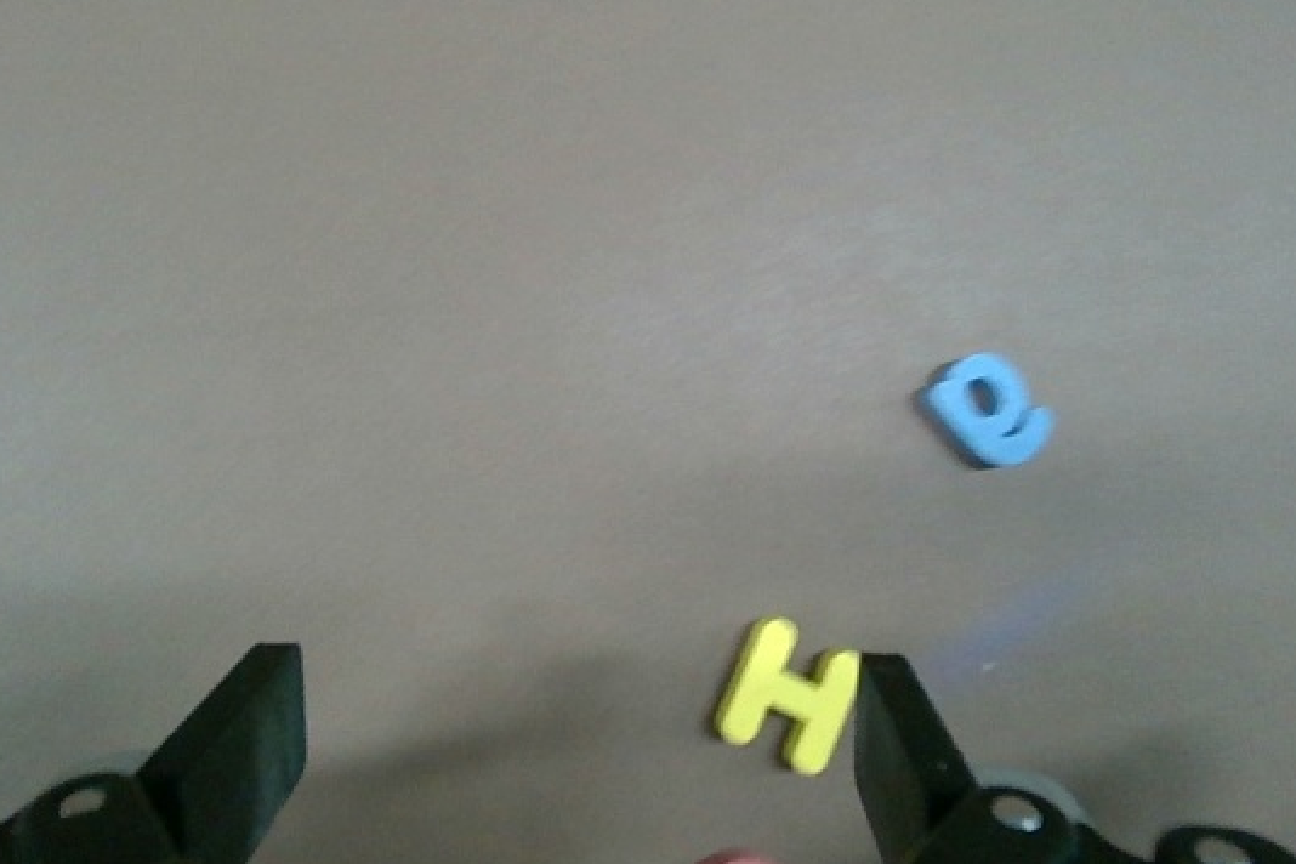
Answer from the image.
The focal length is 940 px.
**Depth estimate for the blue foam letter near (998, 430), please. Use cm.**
around 25.7 centimetres

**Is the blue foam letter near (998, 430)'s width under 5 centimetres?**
yes

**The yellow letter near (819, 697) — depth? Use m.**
around 0.238 metres

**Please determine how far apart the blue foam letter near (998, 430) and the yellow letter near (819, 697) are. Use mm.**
around 86 millimetres

